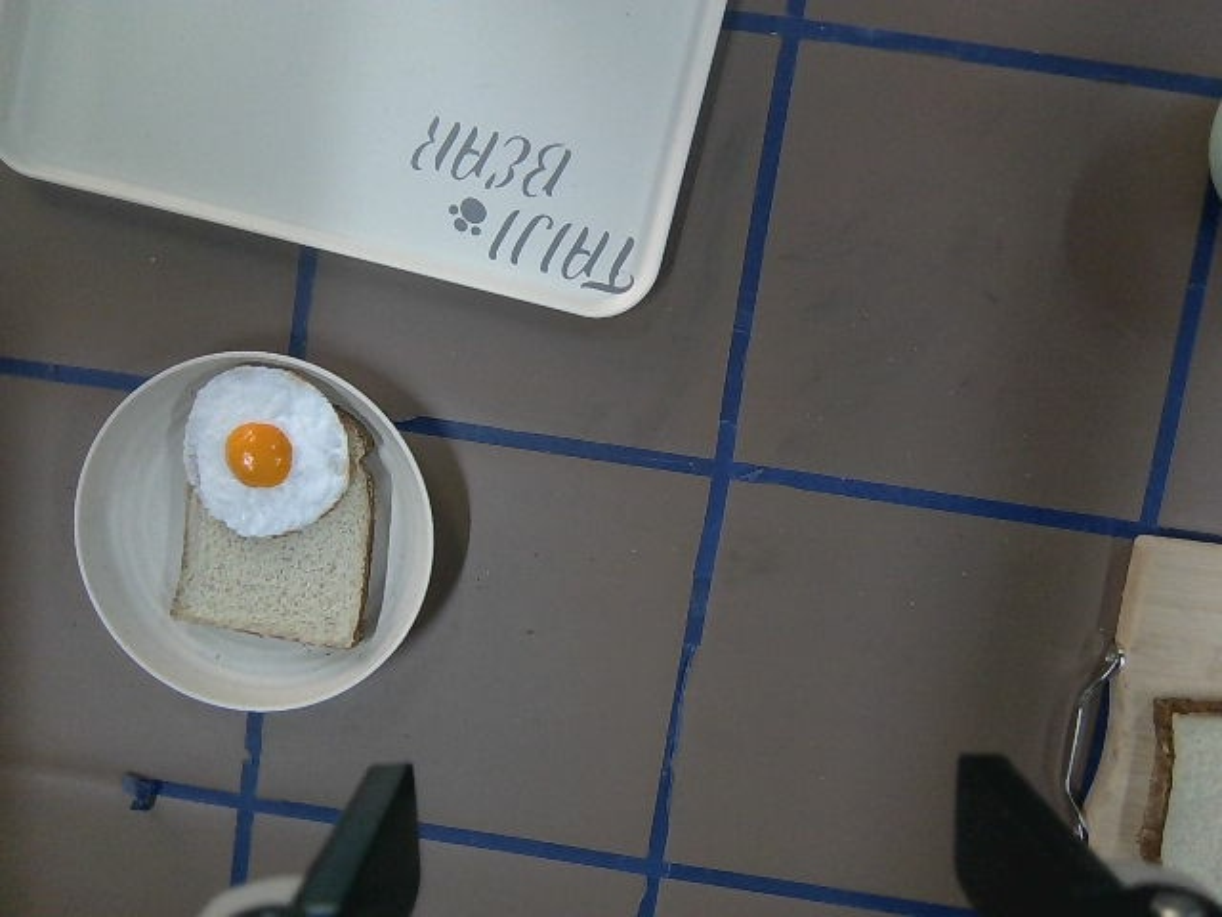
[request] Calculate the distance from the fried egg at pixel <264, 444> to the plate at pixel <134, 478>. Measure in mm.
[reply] Around 90 millimeters.
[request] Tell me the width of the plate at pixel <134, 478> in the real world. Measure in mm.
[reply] Around 198 millimeters, I'd say.
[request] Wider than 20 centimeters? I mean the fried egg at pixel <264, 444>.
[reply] no
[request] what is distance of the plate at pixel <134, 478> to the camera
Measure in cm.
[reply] 49.8 centimeters or so.
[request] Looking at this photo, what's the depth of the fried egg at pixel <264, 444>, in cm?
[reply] Depth: 47.2 centimeters.
